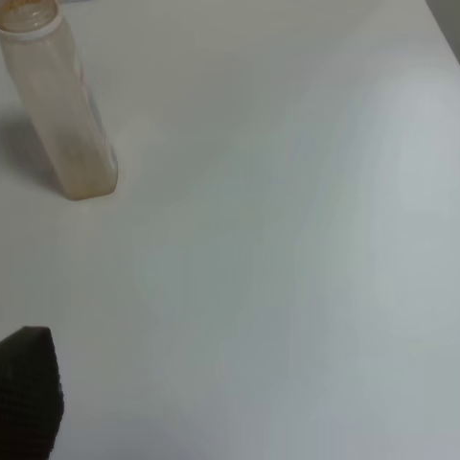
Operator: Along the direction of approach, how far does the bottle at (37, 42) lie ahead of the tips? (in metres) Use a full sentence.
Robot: Projected onto the approach axis, the distance from the fingertips to the bottle at (37, 42) comes to 0.279 metres.
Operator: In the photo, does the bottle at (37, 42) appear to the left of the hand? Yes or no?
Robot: yes
